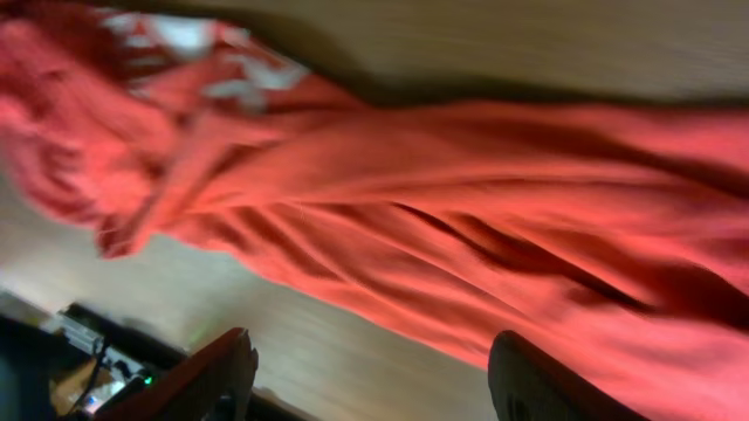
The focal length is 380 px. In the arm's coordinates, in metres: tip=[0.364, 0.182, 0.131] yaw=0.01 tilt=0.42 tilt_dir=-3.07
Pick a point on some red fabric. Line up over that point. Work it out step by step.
Red fabric: at (472, 218)
Where the gripper would land: (469, 183)
Offset right in the image ~ 0.003 m
Offset up in the image ~ -0.025 m
Image right, in the arm's axes = (cos(yaw), sin(yaw)) = (cos(0.01), sin(0.01)) = (1.000, 0.010)
Image up, in the arm's axes = (-sin(yaw), cos(yaw)) = (-0.010, 1.000)
Move = offset right * image right + offset up * image up = 0.003 * (1.000, 0.010) + (-0.025) * (-0.010, 1.000) = (0.003, -0.025) m
Target = tip + move = (0.364, 0.182) + (0.003, -0.025) = (0.367, 0.157) m
Distance to move = sqrt(0.003**2 + (-0.025)**2) = 0.025 m
Lined up already (within 0.02 m)? 0.025 >= 0.02, so no
